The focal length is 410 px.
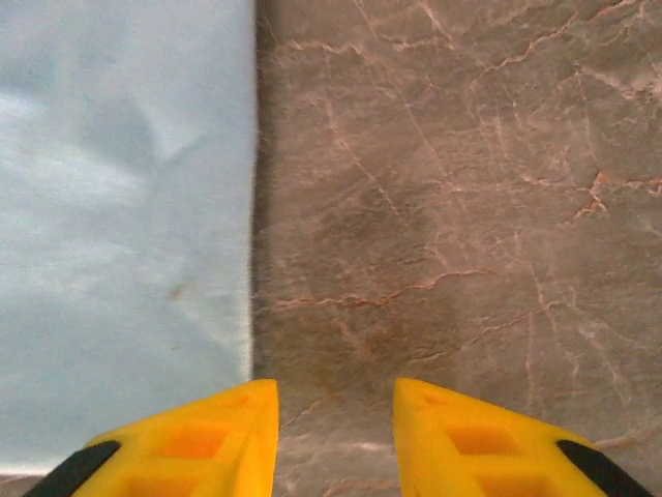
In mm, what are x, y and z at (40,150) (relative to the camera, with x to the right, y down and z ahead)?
(-87, -28, 118)

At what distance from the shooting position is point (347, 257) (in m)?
0.112

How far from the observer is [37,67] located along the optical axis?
116 millimetres

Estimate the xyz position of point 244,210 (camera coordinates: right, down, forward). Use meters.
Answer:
(-0.025, -0.010, 0.113)

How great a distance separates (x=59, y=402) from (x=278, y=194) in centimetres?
9.2

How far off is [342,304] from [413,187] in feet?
0.123

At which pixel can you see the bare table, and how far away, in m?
[467,207], 0.108 m

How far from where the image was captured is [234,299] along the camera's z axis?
115 millimetres

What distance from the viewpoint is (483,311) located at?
0.110m

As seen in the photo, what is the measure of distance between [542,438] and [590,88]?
0.289 feet

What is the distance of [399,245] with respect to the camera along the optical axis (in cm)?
11.1

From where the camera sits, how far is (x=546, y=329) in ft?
0.356

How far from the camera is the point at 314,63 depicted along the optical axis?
10.9 cm

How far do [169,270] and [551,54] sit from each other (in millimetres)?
119

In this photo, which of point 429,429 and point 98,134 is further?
point 98,134

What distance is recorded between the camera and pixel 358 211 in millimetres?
111

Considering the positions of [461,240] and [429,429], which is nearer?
[429,429]
